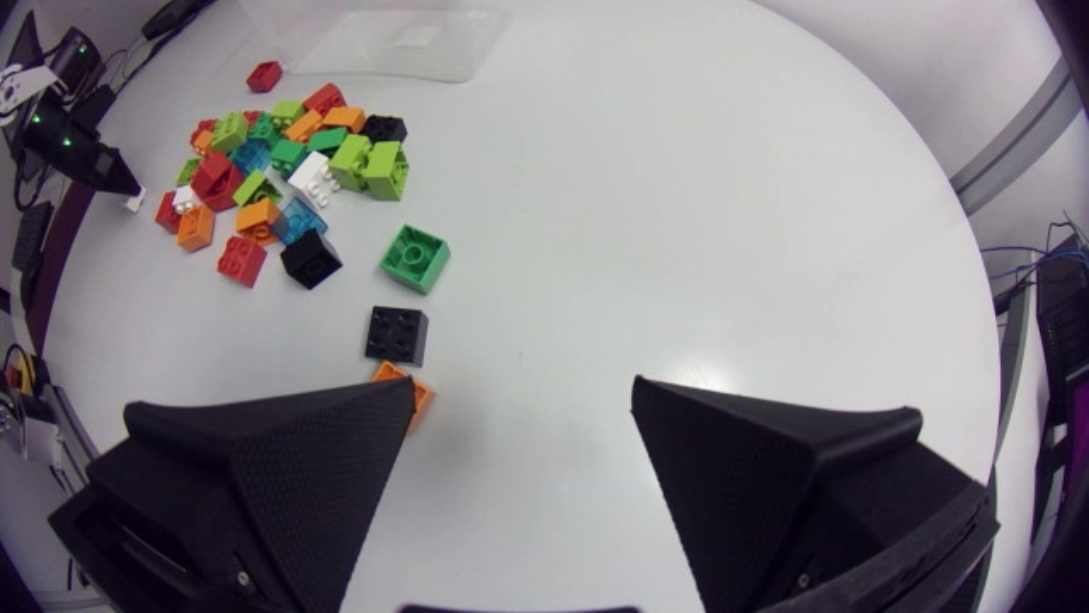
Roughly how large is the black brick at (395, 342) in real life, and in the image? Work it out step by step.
Real span ≈ 3.1 cm
Endpoints: (393, 361), (400, 308)
Span in the image = √((400 - 393)² + (361 - 308)²) = 53 px
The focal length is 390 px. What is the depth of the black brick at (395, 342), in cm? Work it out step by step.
Distance = focal length · real span / span in the image = 390 · 3.1 / 53 = 22.8 cm
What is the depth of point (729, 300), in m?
0.241
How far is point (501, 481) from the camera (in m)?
0.204
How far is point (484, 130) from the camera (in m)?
0.289
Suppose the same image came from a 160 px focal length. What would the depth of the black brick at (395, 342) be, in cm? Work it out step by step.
Distance = focal length · real span / span in the image = 160 · 3.1 / 53 = 9.4 cm
